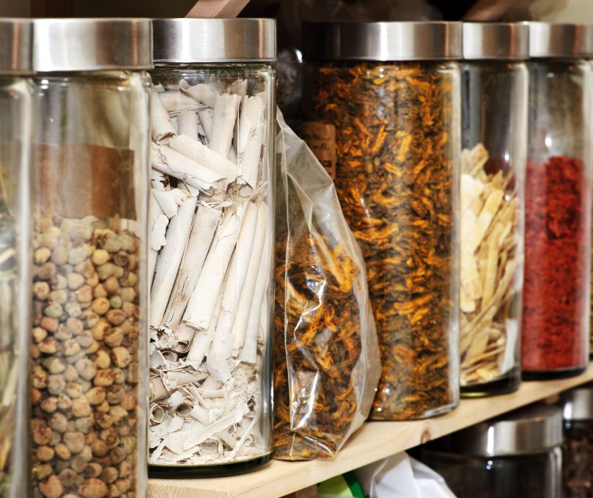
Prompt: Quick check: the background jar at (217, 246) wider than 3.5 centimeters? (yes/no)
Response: Yes

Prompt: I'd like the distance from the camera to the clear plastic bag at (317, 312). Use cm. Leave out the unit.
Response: 103.2

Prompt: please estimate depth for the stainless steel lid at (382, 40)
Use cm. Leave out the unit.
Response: 108.3

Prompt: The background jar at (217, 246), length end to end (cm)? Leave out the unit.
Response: 27.6

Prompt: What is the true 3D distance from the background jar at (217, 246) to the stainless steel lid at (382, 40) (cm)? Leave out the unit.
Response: 21.9

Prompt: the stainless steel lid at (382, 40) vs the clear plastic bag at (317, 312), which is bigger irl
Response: clear plastic bag

